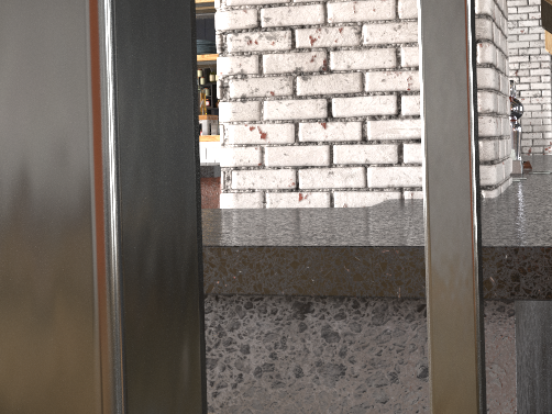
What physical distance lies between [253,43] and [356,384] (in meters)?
1.39

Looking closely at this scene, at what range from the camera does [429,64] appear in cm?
71

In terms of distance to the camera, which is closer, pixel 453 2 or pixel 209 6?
pixel 453 2

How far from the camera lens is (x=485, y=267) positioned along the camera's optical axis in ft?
5.19

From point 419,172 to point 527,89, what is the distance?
7071mm

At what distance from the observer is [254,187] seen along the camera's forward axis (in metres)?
2.92

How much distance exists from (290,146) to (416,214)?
0.72 m

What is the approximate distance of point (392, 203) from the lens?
261 cm

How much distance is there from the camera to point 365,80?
2.80 m

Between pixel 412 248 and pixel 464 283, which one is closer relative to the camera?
pixel 464 283

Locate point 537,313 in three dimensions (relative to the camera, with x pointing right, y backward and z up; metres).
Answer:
(0.69, -2.59, -0.28)

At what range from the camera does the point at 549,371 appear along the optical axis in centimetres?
347

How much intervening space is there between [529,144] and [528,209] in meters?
7.47

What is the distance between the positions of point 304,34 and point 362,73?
0.21 metres

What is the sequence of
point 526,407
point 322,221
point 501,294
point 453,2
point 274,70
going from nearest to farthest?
1. point 453,2
2. point 501,294
3. point 526,407
4. point 322,221
5. point 274,70

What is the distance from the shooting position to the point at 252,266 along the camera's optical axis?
5.57 feet

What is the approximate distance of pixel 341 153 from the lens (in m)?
2.83

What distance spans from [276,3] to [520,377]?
147 centimetres

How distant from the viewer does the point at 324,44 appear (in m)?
2.82

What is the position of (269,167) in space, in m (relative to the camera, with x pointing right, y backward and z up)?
(-0.02, -2.90, 0.12)

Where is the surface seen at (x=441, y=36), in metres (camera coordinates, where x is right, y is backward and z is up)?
(0.12, -0.70, 0.12)

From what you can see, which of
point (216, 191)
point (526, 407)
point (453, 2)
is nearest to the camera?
point (453, 2)
